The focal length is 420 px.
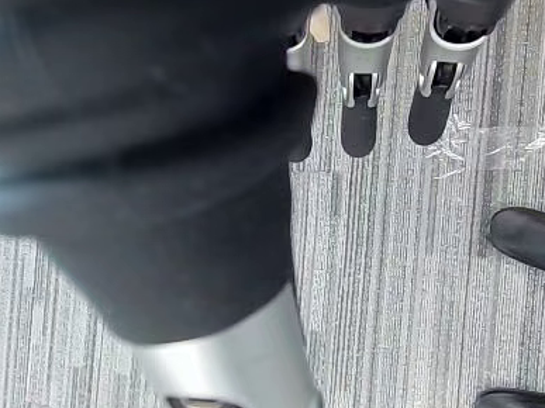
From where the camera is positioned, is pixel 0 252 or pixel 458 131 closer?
pixel 458 131

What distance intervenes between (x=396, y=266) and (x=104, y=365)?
55.9cm

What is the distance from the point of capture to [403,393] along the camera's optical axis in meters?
0.554

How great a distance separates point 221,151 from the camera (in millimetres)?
45

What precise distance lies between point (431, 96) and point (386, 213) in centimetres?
45.7

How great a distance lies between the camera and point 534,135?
1.729 feet

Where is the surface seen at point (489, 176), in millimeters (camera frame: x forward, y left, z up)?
(544, -285, 37)

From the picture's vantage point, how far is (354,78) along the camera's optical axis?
15.1 cm

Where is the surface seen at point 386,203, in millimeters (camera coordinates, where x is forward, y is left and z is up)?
(600, -163, 1)

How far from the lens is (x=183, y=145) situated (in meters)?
0.044

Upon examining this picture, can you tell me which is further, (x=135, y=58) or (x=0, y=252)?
(x=0, y=252)

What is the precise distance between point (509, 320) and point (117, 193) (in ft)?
1.915

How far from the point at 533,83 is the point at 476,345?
0.346m

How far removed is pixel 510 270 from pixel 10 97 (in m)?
0.585

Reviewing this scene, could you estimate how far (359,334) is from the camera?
1.940 ft

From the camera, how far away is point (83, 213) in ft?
0.156

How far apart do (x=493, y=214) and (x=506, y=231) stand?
2.8cm

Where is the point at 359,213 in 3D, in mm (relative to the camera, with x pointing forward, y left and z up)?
(615, -128, -13)

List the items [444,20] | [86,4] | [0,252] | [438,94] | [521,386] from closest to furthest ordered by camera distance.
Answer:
1. [86,4]
2. [444,20]
3. [438,94]
4. [521,386]
5. [0,252]

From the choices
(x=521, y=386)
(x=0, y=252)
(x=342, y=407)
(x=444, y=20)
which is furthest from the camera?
(x=0, y=252)

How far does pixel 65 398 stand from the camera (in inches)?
32.14

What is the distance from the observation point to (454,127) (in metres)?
0.572

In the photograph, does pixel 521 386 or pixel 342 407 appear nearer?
pixel 521 386
